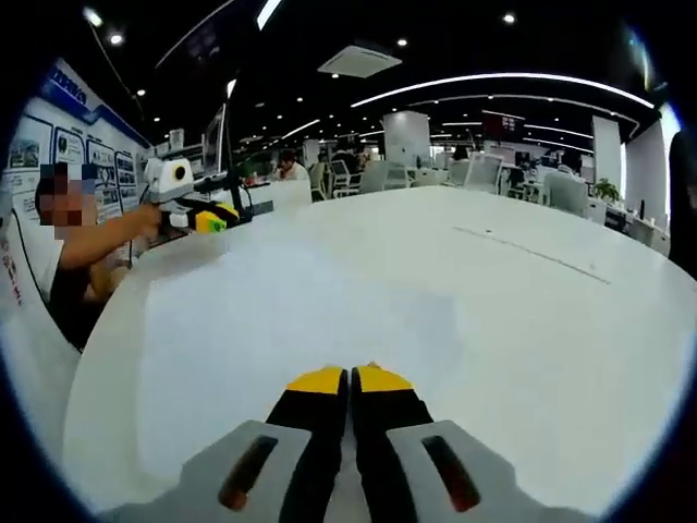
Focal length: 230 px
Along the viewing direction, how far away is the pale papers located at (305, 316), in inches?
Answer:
6.9 inches
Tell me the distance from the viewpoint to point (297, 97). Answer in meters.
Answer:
3.981 meters
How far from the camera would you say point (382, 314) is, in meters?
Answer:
0.172 meters
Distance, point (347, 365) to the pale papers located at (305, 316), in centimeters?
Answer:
6.2 centimeters
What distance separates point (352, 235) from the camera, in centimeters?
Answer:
35.6 centimeters
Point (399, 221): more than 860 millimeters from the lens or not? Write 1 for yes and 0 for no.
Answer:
0
